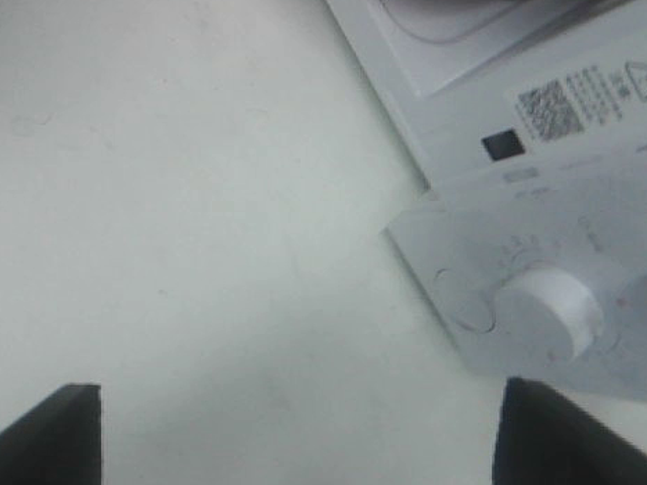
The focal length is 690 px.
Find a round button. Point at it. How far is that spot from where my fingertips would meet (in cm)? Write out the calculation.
Where the fingertips would meet: at (302, 432), depth ≈ 12.0 cm
Round button: at (552, 319), depth ≈ 25.4 cm
Ahead = object depth − fingertip depth = 25.4 − 12.0 = 13.4 cm
Right of the fingertips ≈ 9.2 cm
Down from the fingertips ≈ -0.7 cm
Straight-line distance = √(ahead² + right² + down²) = √(13.4² + 9.2² + (-0.7)²) = 16.3 cm
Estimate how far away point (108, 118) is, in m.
0.310
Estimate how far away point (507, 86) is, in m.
0.232
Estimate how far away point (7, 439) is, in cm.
9.4
